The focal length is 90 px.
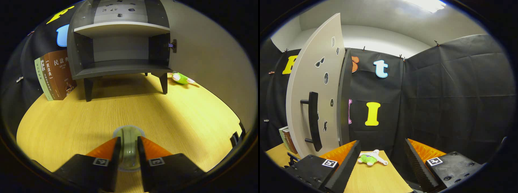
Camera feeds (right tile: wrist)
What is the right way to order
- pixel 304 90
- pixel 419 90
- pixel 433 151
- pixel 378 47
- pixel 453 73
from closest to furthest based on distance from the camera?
pixel 433 151, pixel 304 90, pixel 453 73, pixel 419 90, pixel 378 47

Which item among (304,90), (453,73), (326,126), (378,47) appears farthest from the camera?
(378,47)

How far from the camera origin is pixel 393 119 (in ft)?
3.758

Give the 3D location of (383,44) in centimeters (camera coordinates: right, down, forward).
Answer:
(-7.2, -99.7, 132.1)

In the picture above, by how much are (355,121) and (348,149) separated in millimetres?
927

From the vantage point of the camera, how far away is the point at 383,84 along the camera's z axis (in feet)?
3.703

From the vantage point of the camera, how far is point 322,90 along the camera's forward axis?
0.750ft

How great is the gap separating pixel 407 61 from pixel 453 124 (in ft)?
3.491

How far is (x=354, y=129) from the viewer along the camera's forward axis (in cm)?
92.5

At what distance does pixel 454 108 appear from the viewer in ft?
1.845

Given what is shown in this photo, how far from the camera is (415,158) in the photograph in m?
0.080

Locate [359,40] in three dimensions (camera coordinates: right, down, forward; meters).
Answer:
(-0.429, -0.995, 1.115)

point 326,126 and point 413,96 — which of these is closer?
point 326,126

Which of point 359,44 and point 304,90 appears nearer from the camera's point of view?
point 304,90

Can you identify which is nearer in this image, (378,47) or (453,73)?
(453,73)

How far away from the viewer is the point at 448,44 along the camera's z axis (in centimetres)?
62.3

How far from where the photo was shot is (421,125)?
2.700 ft

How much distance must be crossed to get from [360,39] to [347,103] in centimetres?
120.0

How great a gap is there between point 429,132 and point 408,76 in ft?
2.644

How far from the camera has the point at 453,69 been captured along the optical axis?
598 millimetres

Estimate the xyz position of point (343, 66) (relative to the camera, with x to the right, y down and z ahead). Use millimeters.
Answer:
(-253, -194, 444)

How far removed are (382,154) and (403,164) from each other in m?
0.438

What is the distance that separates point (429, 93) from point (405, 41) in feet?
4.966
